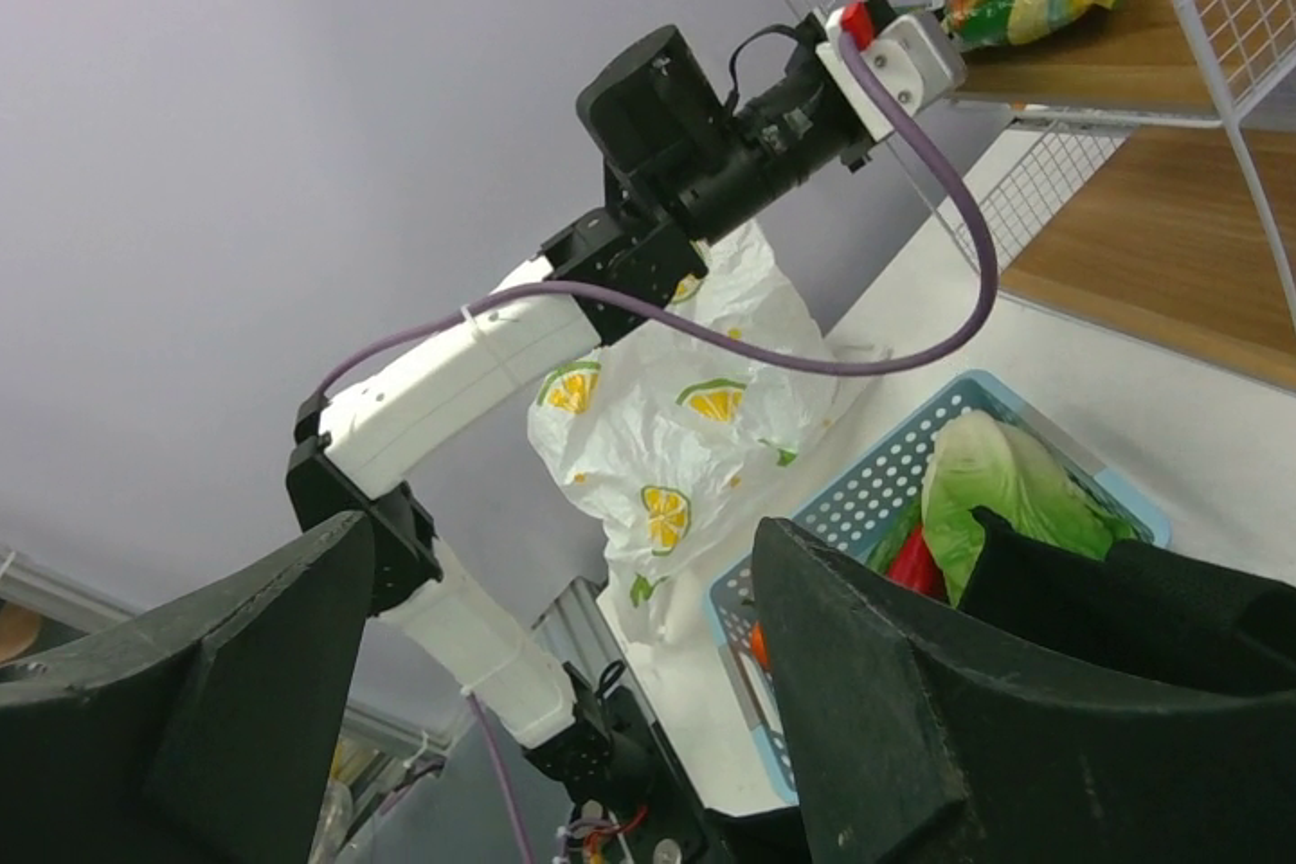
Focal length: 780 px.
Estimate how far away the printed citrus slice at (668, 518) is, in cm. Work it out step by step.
Physical span ≈ 5.3 cm
Opposite edges: (662, 488), (674, 548)
Span in the image = √((674 − 662)² + (548 − 488)²) = 61 px
Depth = focal length × physical span / span in the image = 780 × 5.3 / 61 = 67.8 cm
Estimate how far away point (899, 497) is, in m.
0.653
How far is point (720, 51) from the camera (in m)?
0.765
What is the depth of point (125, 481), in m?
0.767
